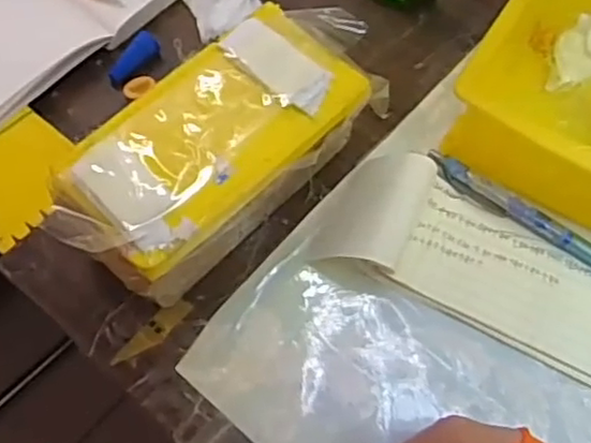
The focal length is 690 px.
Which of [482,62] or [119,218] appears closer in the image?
[119,218]

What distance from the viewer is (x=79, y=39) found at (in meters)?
0.485

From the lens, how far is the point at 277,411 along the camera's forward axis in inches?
14.67

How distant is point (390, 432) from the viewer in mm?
371

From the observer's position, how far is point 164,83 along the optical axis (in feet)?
1.211

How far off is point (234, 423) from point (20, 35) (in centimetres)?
30.4

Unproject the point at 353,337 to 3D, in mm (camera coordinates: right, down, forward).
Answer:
(33, 66, 391)

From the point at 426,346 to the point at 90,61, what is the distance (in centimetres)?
30.3

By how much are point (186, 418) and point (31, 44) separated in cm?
28.0

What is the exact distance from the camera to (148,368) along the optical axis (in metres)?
0.385

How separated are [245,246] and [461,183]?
137mm

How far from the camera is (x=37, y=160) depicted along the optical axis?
447mm

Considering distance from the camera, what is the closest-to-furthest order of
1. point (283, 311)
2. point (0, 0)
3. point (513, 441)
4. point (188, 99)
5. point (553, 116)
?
point (513, 441) → point (188, 99) → point (283, 311) → point (553, 116) → point (0, 0)

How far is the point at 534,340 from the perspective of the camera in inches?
15.05

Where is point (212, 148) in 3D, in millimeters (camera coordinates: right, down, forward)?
(-41, -36, 346)

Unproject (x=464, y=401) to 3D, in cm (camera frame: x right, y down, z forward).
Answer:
(9.3, 10.0, 38.0)

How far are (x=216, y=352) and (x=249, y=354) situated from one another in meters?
0.019

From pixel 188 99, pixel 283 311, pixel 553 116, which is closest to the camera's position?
pixel 188 99

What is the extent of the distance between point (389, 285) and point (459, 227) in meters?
0.058

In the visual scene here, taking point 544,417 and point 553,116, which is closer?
point 544,417

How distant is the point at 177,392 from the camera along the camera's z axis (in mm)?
376

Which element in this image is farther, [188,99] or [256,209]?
[256,209]

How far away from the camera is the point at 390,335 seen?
15.49 inches
